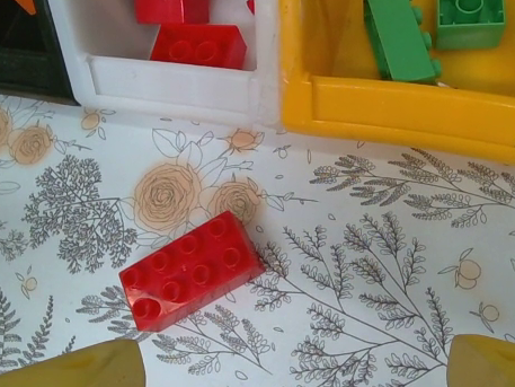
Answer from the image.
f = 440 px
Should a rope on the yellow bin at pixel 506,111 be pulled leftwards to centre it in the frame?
Yes
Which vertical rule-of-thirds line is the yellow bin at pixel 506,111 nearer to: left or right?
Right
